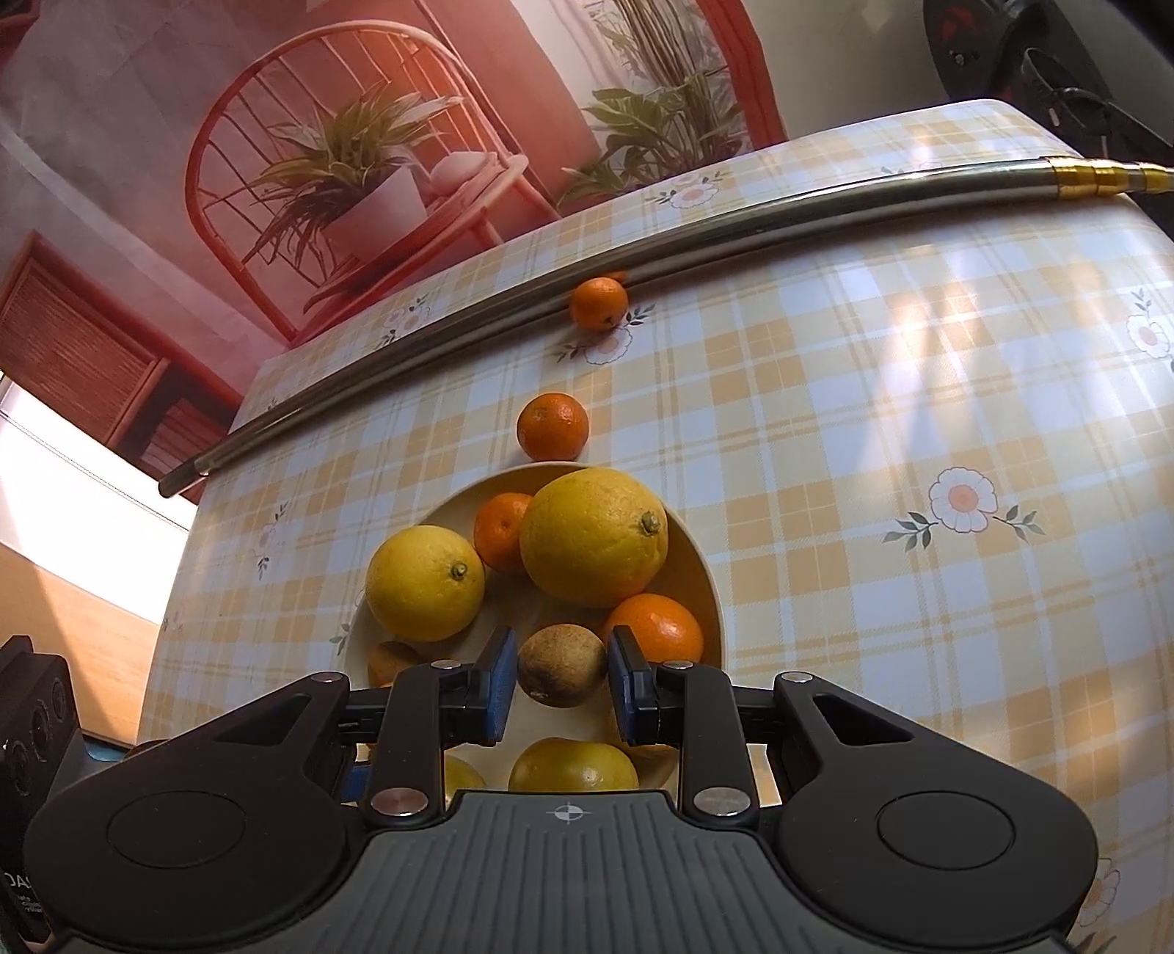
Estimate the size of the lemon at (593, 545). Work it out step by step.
True span ≈ 5.3 cm
Edge pixels: (593, 468), (593, 607)
Apparent span = 607 − 468 = 139 px
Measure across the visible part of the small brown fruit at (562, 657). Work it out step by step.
True span ≈ 2.1 cm
Edge pixels: (562, 624), (562, 707)
Apparent span = 707 − 624 = 83 px
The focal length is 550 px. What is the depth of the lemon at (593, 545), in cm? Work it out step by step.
Depth = focal length × true span ÷ apparent span = 550 × 5.3 ÷ 139 = 21.0 cm
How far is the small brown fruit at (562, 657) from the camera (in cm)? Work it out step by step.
Depth = focal length × true span ÷ apparent span = 550 × 2.1 ÷ 83 = 13.9 cm
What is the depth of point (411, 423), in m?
0.382
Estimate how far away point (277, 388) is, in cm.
56.2
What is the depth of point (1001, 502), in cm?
16.8
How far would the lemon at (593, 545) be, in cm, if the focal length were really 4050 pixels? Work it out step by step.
Depth = focal length × true span ÷ apparent span = 4050 × 5.3 ÷ 139 = 154.4 cm
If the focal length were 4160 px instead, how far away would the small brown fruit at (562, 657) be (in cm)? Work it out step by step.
Depth = focal length × true span ÷ apparent span = 4160 × 2.1 ÷ 83 = 105.3 cm
